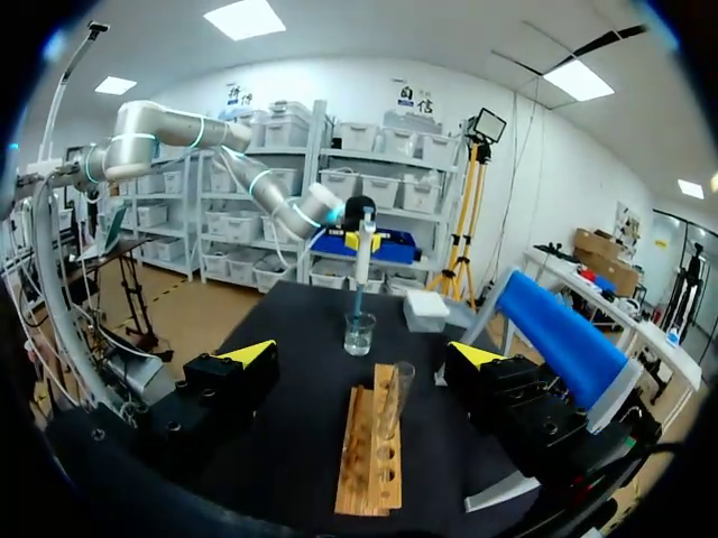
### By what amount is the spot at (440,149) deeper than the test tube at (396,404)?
Roughly 1.44 m.

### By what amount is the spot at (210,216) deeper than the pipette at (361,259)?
Roughly 1.50 m.

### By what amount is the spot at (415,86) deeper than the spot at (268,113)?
Roughly 0.25 m.

